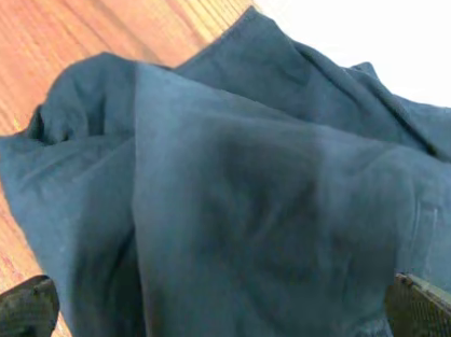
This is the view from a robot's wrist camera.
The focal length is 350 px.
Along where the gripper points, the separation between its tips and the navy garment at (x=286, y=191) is 14.6 cm.
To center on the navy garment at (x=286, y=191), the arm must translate right.
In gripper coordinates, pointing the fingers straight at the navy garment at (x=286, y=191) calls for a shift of 4.5 cm to the right and 5.1 cm down.
